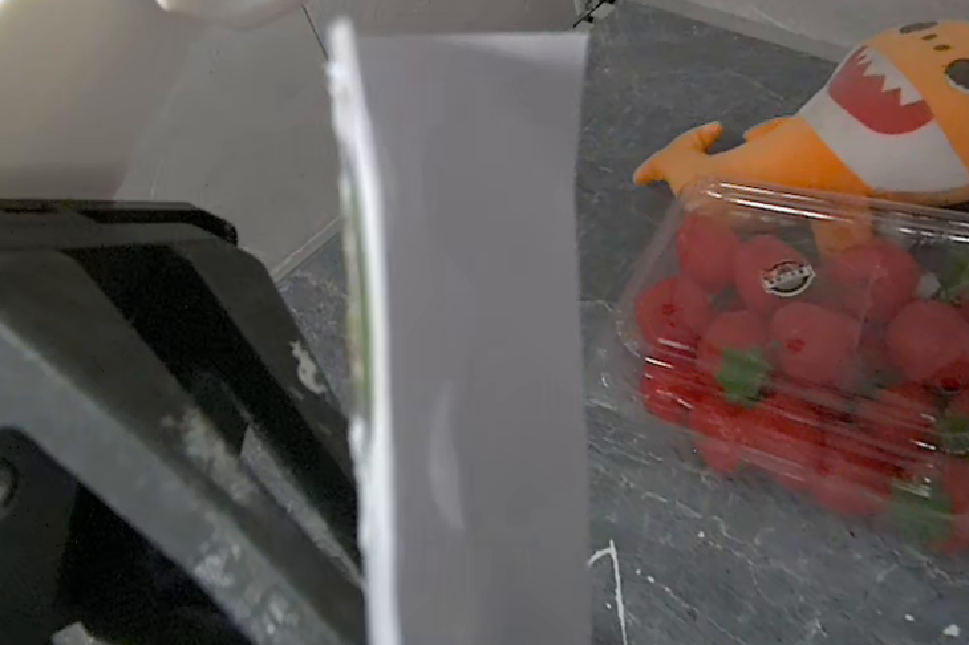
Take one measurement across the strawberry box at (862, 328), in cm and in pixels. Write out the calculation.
True size ≈ 16.2 cm
Edge pixels: (807, 501), (903, 204)
Size in the image = sqrt((903 - 807)^2 + (501 - 204)^2) = 312 px
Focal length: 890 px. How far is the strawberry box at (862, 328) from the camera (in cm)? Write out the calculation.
Distance = focal length * true size / size in the image = 890 * 16.2 / 312 = 46.2 cm
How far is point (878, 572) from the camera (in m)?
0.420
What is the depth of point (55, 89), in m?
0.131
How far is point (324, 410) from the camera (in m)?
0.136
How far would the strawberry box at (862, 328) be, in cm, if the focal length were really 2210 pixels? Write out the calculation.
Distance = focal length * true size / size in the image = 2210 * 16.2 / 312 = 114.8 cm
